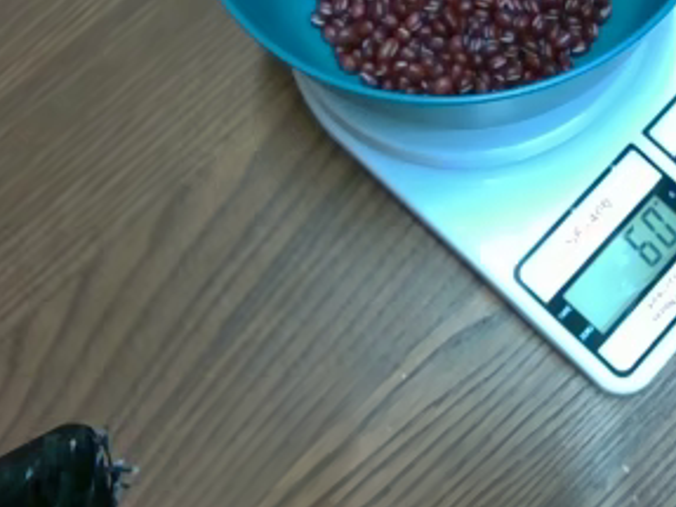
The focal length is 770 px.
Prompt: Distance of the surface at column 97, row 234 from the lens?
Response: Approx. 33.5 cm.

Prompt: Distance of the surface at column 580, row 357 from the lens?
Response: Approx. 26.1 cm.

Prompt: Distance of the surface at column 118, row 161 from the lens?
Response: Approx. 34.1 cm.

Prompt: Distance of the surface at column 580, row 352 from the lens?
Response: Approx. 26.1 cm.

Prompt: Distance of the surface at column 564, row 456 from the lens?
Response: Approx. 27.1 cm.

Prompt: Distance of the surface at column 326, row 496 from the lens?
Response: Approx. 28.9 cm.

